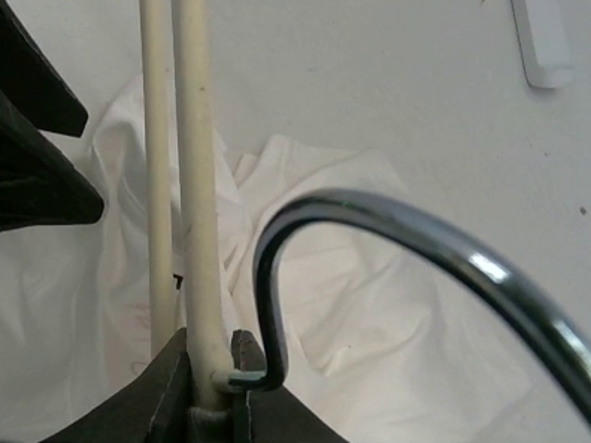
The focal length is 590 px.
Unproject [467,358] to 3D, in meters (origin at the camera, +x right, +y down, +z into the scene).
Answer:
(0.128, 0.103, 0.443)

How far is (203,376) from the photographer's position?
0.111 metres

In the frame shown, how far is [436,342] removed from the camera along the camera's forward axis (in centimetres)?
44.1

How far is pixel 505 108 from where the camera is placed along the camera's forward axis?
52.4 cm

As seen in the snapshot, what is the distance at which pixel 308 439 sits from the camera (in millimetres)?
79

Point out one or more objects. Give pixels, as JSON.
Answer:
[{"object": "chrome hook", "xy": [479, 285]}]

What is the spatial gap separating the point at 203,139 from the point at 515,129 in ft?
1.483

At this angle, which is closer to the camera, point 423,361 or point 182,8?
point 182,8

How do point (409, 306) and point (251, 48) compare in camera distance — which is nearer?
point (409, 306)

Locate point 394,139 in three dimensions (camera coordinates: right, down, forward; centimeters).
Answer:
(7.9, -6.5, 49.0)

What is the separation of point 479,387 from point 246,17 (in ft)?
1.133

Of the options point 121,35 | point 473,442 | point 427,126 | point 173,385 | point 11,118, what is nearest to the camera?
point 173,385

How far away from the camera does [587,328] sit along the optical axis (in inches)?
18.68

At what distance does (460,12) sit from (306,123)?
0.185 m

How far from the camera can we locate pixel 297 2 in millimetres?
511

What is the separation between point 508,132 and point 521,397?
8.63 inches

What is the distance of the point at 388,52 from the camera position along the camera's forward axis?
1.691 feet

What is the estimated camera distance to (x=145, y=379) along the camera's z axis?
0.102 m
